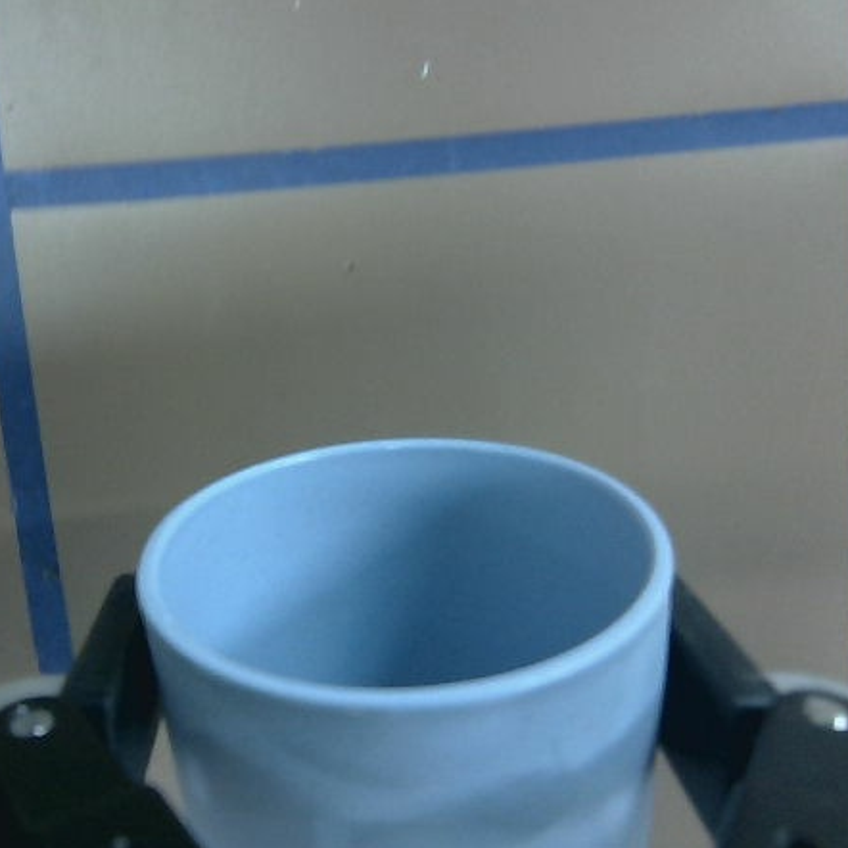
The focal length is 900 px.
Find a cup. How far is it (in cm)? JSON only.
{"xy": [407, 634], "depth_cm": 18.2}
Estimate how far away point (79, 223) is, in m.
0.235
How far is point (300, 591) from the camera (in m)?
0.178
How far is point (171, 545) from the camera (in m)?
0.144
